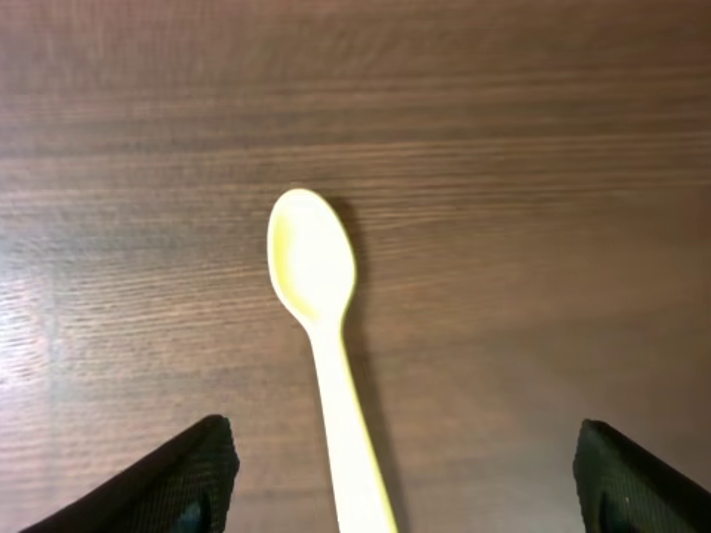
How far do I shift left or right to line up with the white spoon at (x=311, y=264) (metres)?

Left 0.037 m

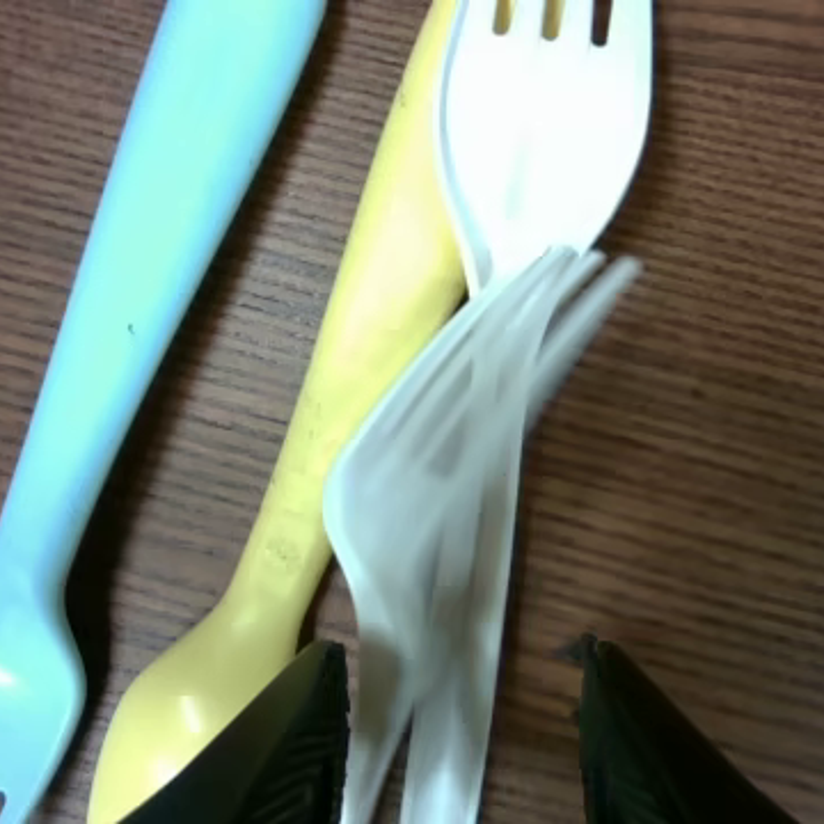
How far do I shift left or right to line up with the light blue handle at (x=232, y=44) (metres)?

Left 0.033 m

